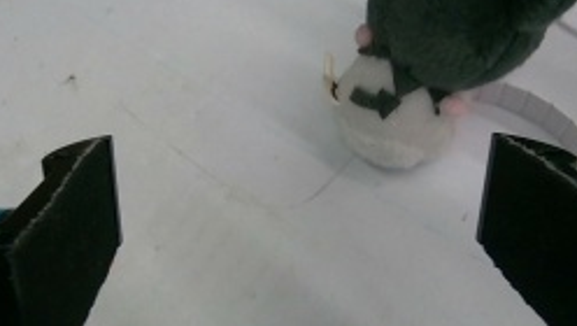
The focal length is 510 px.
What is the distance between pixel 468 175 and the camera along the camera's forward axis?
22.9 centimetres

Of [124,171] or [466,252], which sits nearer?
[466,252]

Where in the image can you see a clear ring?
(557, 117)

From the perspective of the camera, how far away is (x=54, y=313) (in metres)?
0.073

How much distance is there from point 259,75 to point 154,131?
0.063 meters

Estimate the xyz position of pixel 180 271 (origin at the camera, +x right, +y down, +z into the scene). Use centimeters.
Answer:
(-4.8, 4.7, 21.9)

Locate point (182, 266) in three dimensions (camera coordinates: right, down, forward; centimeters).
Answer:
(-4.7, 4.5, 22.0)

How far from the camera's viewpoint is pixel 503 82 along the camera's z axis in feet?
0.770

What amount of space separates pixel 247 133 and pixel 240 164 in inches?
0.69

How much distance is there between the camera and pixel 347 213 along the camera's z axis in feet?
0.740

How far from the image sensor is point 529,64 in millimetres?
239

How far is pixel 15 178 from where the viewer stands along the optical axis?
25.5 centimetres

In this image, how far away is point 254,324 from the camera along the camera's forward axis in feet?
0.670

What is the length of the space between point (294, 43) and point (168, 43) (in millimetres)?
75

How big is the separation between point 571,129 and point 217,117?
0.526 feet

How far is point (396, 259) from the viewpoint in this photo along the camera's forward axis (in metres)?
0.213

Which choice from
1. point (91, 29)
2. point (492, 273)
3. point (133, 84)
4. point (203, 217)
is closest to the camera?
point (492, 273)

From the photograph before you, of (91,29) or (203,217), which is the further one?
(91,29)
